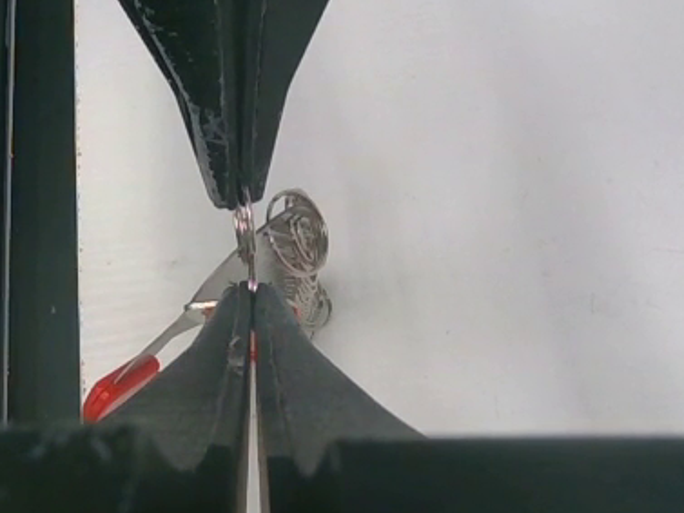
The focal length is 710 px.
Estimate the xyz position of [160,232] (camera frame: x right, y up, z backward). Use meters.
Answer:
(-0.084, 0.011, -0.322)

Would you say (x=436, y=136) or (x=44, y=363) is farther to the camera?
(x=436, y=136)

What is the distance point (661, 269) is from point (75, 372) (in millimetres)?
264

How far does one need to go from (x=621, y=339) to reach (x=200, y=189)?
0.653 ft

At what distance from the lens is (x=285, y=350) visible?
0.11 meters

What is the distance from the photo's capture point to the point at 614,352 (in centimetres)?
32.0

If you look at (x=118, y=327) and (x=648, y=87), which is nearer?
(x=118, y=327)

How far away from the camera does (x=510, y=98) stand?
1.188 ft

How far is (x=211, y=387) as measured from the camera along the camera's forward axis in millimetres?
91

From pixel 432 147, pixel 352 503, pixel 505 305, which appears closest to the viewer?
pixel 352 503

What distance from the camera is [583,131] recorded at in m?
0.36

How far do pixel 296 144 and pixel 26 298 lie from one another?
0.15 metres

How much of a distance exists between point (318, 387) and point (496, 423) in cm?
22.7

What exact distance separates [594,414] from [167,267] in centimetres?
19.2

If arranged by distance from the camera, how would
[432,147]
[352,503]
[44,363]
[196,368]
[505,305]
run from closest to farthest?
[352,503] < [196,368] < [44,363] < [505,305] < [432,147]

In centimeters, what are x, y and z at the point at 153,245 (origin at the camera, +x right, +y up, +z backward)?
(-8.7, 0.5, -31.9)

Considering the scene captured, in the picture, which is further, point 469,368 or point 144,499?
point 469,368

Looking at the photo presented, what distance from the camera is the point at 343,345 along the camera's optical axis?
12.21 inches

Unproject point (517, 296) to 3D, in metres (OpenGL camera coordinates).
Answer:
(0.077, -0.017, -0.325)

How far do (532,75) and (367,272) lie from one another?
0.14 m

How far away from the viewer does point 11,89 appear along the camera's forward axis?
343mm

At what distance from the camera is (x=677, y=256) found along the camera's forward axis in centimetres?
33.8

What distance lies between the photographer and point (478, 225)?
33.6cm
